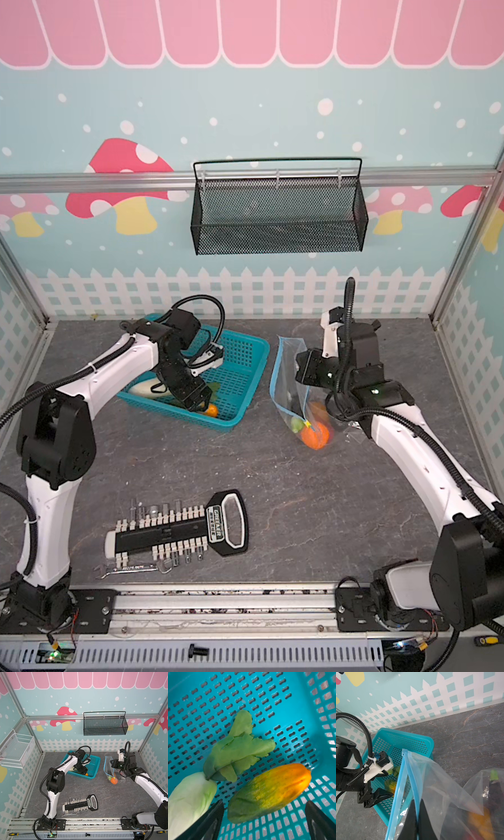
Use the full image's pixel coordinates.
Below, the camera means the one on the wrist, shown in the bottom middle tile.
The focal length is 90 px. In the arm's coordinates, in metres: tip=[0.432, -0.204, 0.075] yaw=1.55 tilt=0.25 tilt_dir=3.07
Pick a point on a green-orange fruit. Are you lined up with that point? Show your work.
Green-orange fruit: pixel (270, 791)
Going straight down, the gripper lands at: (263, 791)
Error right in the image: about 0.010 m
Error up in the image: about 0.000 m
Image right, in the arm's axes = (cos(yaw), sin(yaw)) = (cos(1.55), sin(1.55)) = (0.021, 1.000)
Image up, in the arm's axes = (-sin(yaw), cos(yaw)) = (-1.000, 0.021)
Move = error right * image right + error up * image up = 0.010 * (0.021, 1.000) + 0.000 * (-1.000, 0.021) = (0.000, 0.010) m
Target = tip + move = (0.432, -0.204) + (0.000, 0.010) = (0.432, -0.194) m
Length of the move = sqrt(0.000^2 + 0.010^2) = 0.010 m
Lined up (within 0.02 m)? 0.010 < 0.02, so yes
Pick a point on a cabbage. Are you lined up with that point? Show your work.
Cabbage: pixel (189, 803)
Going straight down, the gripper lands at: (263, 791)
Error right in the image: about -0.095 m
Error up in the image: about -0.014 m
Image right, in the arm's axes = (cos(yaw), sin(yaw)) = (cos(1.55), sin(1.55)) = (0.021, 1.000)
Image up, in the arm's axes = (-sin(yaw), cos(yaw)) = (-1.000, 0.021)
Move = error right * image right + error up * image up = -0.095 * (0.021, 1.000) + (-0.014) * (-1.000, 0.021) = (0.012, -0.095) m
Target = tip + move = (0.432, -0.204) + (0.012, -0.095) = (0.444, -0.299) m
Length of the move = sqrt(0.012^2 + (-0.095)^2) = 0.096 m
Lined up (within 0.02 m)? 0.096 >= 0.02, so no
